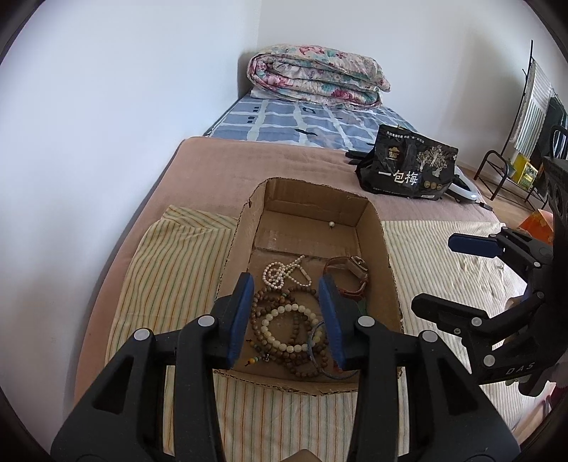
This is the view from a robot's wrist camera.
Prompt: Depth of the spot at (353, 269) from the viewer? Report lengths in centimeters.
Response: Roughly 27.1cm from the viewpoint.

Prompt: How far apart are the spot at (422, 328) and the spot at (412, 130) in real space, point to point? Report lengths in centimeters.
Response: That's roughly 115.9cm.

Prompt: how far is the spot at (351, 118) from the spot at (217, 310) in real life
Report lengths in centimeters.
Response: 101.6cm

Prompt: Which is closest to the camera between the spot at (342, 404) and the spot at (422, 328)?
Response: Pretty sure it's the spot at (342, 404).

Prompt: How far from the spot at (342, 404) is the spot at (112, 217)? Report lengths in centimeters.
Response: I'd say 39.7cm.

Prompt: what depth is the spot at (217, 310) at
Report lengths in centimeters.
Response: Close to 8.5cm.

